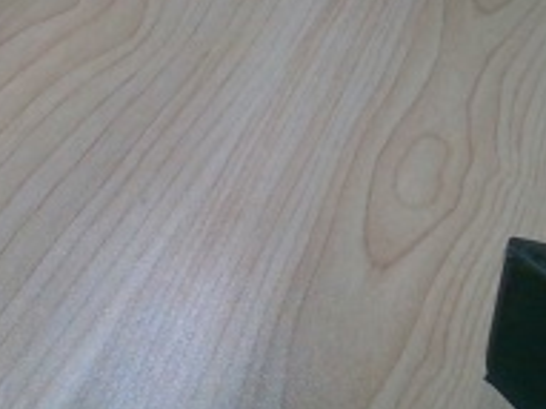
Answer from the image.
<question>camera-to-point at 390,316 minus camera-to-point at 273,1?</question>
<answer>Just about -2.2 inches.</answer>
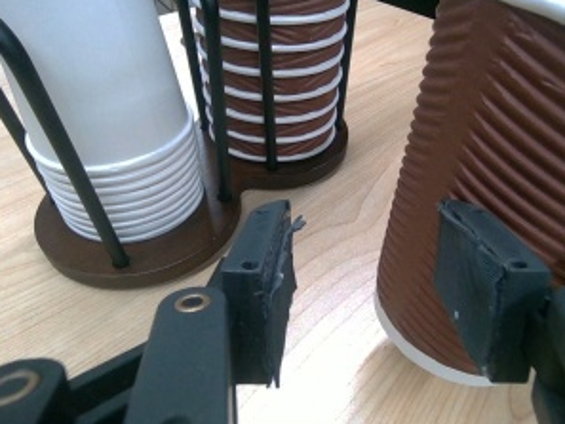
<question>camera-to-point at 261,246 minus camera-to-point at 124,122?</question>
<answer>Just about -3.8 inches.</answer>
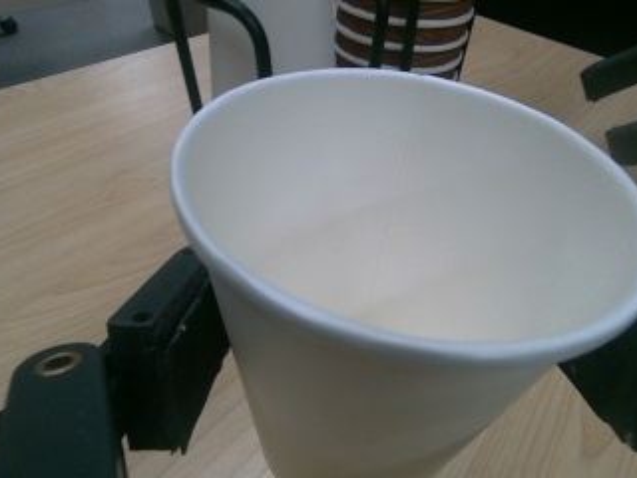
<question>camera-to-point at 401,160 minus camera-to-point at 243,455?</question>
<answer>Just about -3.1 inches.</answer>
